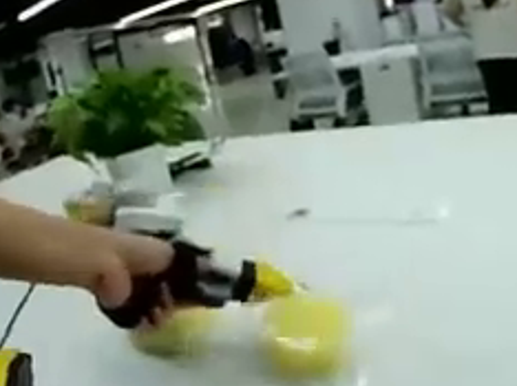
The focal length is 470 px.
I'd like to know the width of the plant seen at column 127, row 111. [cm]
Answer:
18.2
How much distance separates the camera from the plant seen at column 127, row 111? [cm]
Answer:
97.4
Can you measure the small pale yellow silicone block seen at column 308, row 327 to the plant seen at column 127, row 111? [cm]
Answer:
71.2
